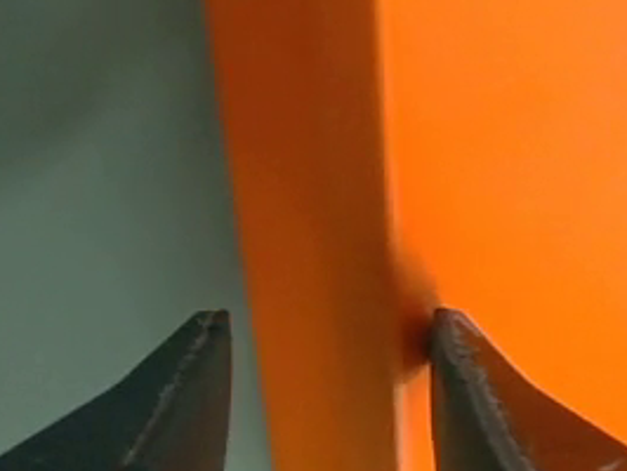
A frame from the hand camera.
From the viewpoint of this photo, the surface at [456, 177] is 13.6 centimeters away.
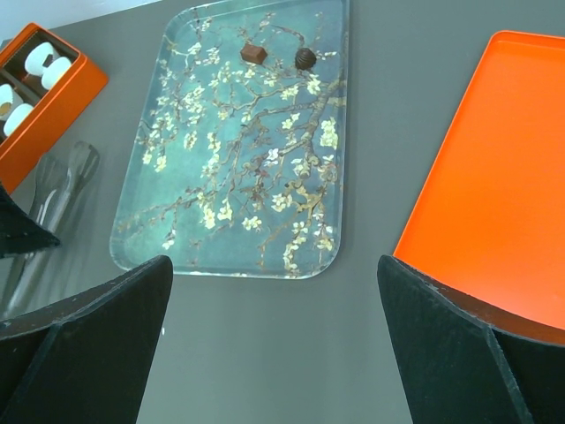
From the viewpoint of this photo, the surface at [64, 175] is 55.9 centimeters away.
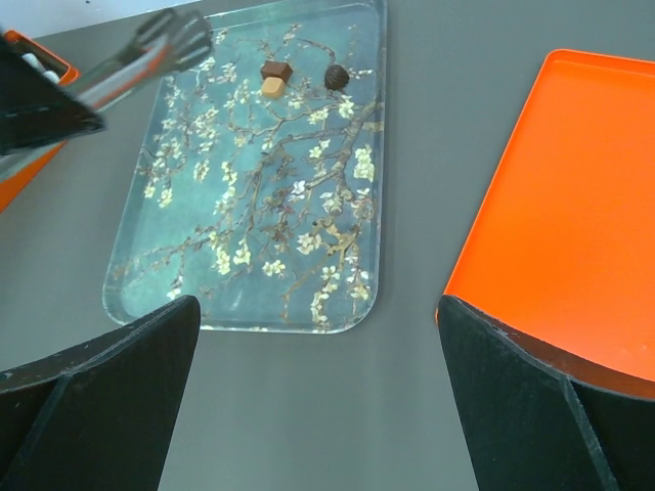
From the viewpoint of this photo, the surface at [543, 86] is 41.5 centimeters away.
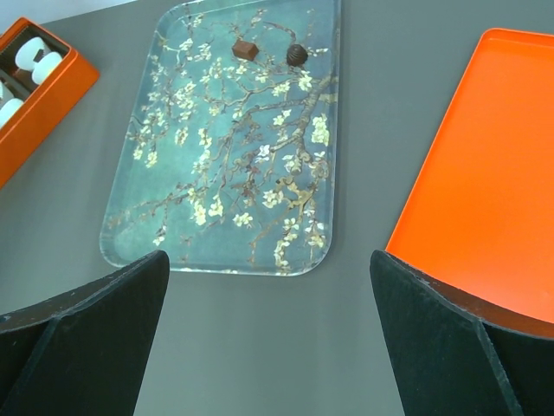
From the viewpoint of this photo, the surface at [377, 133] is 40.5 centimeters away.
